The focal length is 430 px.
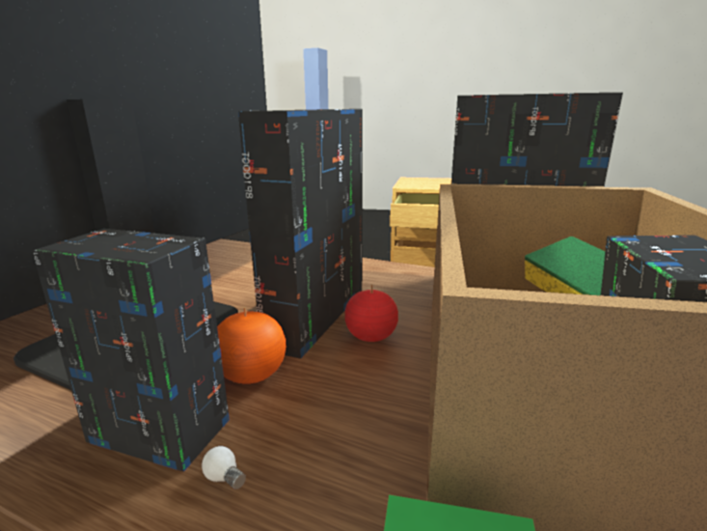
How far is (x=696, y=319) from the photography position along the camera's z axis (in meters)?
0.224

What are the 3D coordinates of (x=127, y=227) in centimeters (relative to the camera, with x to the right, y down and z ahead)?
(-25.1, -4.2, 47.6)

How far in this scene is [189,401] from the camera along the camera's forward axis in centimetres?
33.6

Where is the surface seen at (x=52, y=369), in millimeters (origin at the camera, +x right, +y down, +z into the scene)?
(-324, 112, 457)

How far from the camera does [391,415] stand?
15.85 inches

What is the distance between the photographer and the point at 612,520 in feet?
0.902

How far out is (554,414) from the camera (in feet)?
0.843

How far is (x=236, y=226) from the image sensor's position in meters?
0.677

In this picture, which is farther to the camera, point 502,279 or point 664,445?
point 502,279

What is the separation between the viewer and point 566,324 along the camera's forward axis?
23.7 cm

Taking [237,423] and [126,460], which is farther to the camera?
[237,423]

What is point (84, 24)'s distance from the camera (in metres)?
0.430

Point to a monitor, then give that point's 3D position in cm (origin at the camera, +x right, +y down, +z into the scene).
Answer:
(90, 149), at (-26.4, -11.7, 43.0)

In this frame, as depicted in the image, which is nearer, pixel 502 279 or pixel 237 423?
pixel 237 423

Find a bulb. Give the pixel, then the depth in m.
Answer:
(223, 467), 0.319 m

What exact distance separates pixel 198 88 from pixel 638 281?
0.541 metres

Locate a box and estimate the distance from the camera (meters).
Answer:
[304,216], 0.459 meters

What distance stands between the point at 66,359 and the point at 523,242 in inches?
20.95

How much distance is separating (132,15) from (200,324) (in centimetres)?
36.9

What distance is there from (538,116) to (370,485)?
0.494 m
